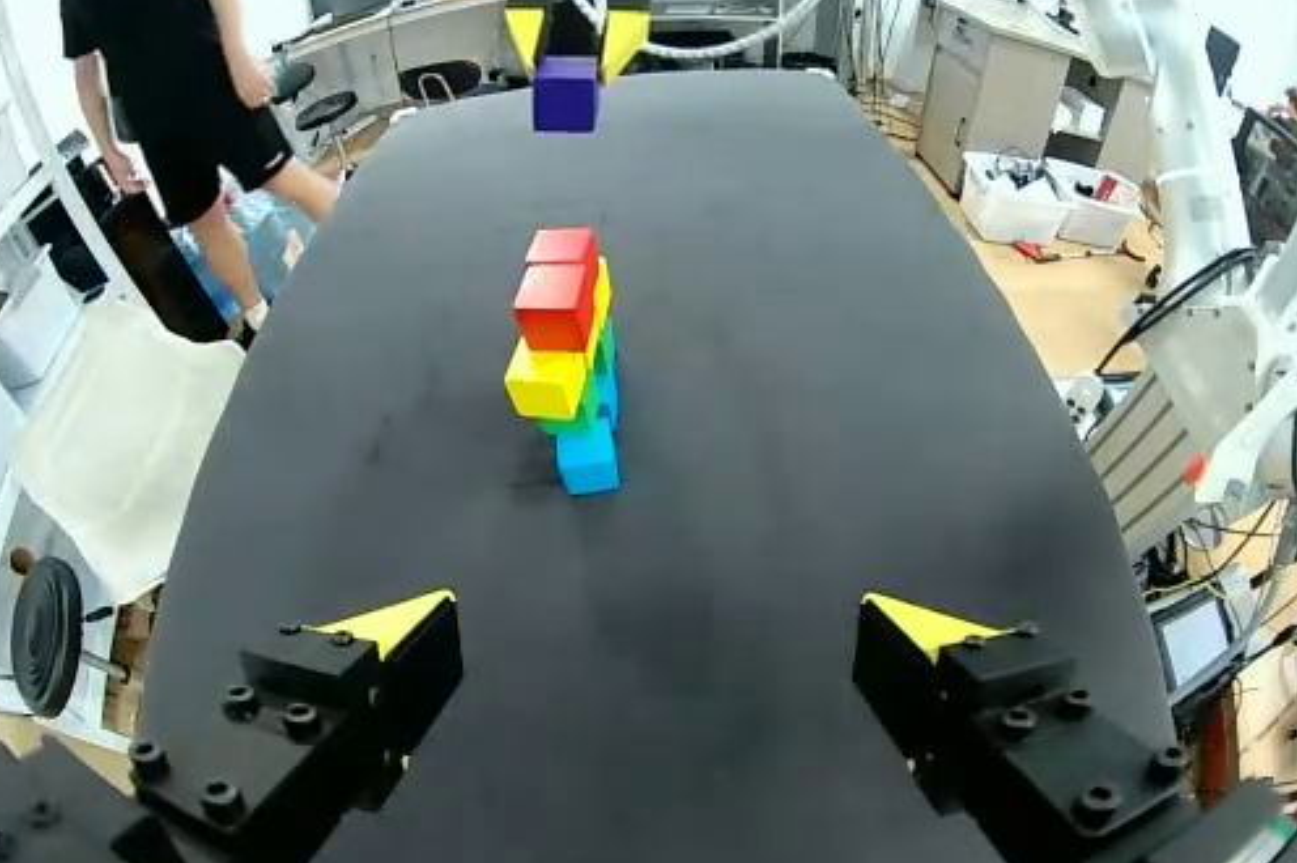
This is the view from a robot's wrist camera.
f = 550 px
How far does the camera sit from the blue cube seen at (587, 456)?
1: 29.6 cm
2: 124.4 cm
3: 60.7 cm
1
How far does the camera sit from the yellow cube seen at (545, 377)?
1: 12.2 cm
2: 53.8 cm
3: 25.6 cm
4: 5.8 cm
3
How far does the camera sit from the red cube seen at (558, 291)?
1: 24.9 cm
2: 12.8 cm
1
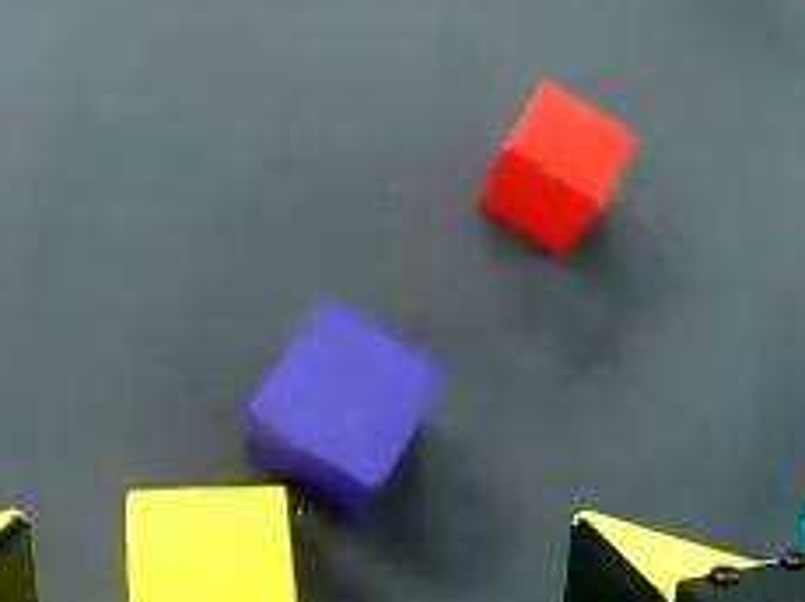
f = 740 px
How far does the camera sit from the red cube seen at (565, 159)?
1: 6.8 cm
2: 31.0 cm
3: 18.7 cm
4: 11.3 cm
3
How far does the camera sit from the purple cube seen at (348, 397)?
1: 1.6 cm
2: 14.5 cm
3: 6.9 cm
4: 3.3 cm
2
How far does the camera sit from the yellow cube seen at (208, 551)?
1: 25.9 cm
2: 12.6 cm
2
